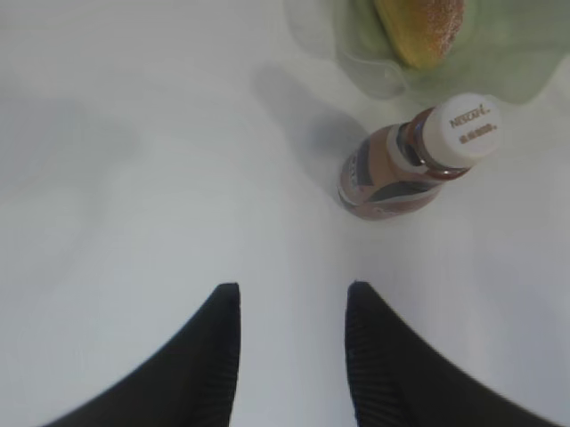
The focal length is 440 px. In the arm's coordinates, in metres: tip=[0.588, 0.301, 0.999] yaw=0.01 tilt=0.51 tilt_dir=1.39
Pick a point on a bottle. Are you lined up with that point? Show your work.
Bottle: at (398, 169)
Where the gripper would land: (259, 278)
Error right in the picture ~ 0.072 m
Error up in the picture ~ 0.064 m
Picture right, in the arm's axes = (cos(yaw), sin(yaw)) = (cos(0.01), sin(0.01)) = (1.000, 0.010)
Picture up, in the arm's axes = (-sin(yaw), cos(yaw)) = (-0.010, 1.000)
Move = error right * picture right + error up * picture up = 0.072 * (1.000, 0.010) + 0.064 * (-0.010, 1.000) = (0.071, 0.065) m
New position = tip + move = (0.588, 0.301) + (0.071, 0.065) = (0.659, 0.366) m
Distance to move = sqrt(0.071**2 + 0.065**2) = 0.096 m
Lined up (within 0.02 m)? 0.096 >= 0.02, so no
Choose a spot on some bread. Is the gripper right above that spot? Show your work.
Bread: at (422, 27)
Where the gripper would land: (259, 278)
Error right in the picture ~ 0.115 m
Error up in the picture ~ 0.184 m
Picture right, in the arm's axes = (cos(yaw), sin(yaw)) = (cos(0.01), sin(0.01)) = (1.000, 0.010)
Picture up, in the arm's axes = (-sin(yaw), cos(yaw)) = (-0.010, 1.000)
Move = error right * picture right + error up * picture up = 0.115 * (1.000, 0.010) + 0.184 * (-0.010, 1.000) = (0.113, 0.185) m
New position = tip + move = (0.588, 0.301) + (0.113, 0.185) = (0.701, 0.486) m
Distance to move = sqrt(0.113**2 + 0.185**2) = 0.217 m
Lined up (within 0.02 m)? 0.217 >= 0.02, so no
